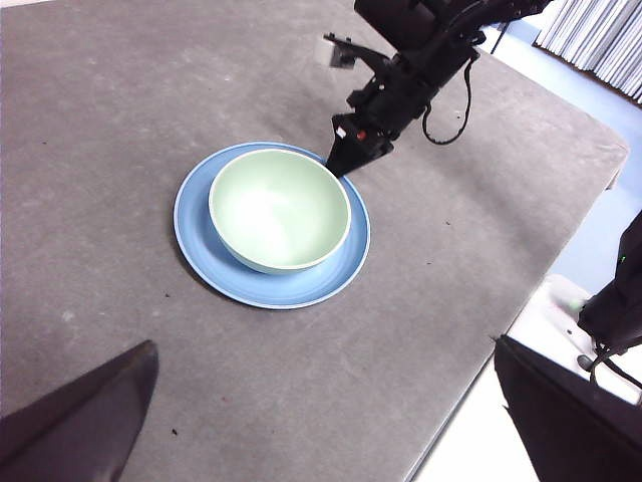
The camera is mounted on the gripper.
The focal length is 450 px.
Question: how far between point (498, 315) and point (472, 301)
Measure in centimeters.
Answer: About 3.0 centimeters.

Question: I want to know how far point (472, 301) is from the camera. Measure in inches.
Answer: It's about 19.8 inches away.

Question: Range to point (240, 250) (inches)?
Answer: 18.2 inches or so.

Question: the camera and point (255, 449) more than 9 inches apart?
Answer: Yes

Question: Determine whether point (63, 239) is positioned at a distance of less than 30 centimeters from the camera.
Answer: No

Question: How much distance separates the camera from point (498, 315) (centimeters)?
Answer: 49.8 centimeters or so.

